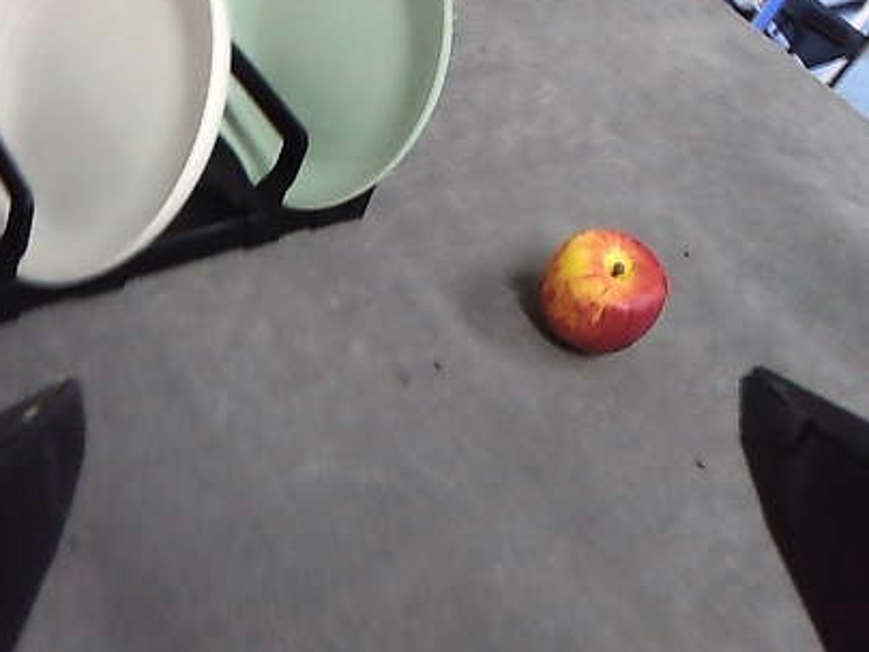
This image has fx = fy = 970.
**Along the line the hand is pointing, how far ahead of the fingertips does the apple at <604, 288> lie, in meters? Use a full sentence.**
The forward offset of the apple at <604, 288> from the gripper's fingertips along the gripper's pointing direction is 0.399 m.

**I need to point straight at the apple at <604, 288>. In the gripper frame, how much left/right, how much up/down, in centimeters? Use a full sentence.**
The alignment correction needed for the apple at <604, 288> in the gripper frame is 11.0 cm right and 16.9 cm down.

